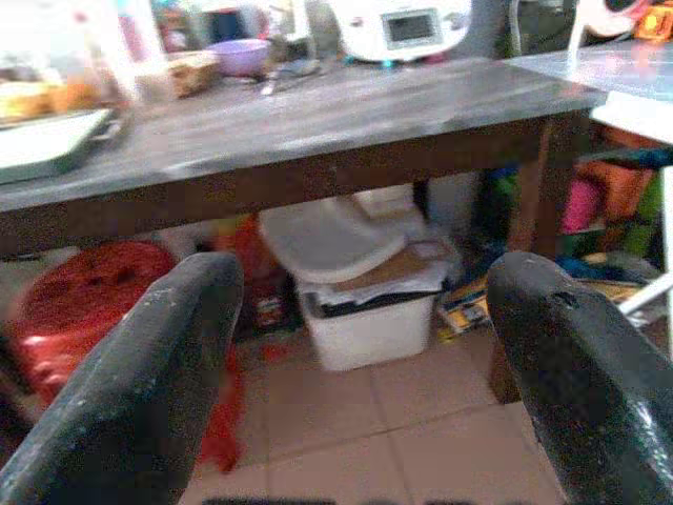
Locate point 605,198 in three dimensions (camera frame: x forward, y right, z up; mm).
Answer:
(1070, 675, 132)

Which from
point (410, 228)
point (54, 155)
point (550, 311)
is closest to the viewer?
point (550, 311)

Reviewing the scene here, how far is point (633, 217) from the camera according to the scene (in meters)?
1.095

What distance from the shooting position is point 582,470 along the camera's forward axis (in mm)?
67

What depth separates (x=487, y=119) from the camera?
1.804 ft

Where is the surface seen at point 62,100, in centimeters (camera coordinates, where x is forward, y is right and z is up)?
(75.4, -48.4, 26.5)

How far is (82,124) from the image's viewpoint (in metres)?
0.668

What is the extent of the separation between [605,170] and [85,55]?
1.173 metres

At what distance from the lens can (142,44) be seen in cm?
70.3

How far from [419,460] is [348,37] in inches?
34.37

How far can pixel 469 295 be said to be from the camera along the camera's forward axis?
1.074 m

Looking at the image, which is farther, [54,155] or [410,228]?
[410,228]

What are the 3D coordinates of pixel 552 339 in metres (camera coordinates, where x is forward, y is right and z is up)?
(0.073, 0.037, -0.015)

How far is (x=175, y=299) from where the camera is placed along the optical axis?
73 millimetres

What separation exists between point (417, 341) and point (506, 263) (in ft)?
3.352

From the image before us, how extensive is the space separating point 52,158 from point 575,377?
2.020ft

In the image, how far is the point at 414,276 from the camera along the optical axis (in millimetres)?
985

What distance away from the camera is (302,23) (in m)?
0.986

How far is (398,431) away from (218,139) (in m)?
0.722

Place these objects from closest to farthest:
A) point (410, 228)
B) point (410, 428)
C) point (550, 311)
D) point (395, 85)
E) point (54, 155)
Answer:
point (550, 311), point (54, 155), point (395, 85), point (410, 428), point (410, 228)

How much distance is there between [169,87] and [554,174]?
2.157ft

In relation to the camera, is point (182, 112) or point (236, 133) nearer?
point (236, 133)

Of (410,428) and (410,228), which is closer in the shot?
(410,428)
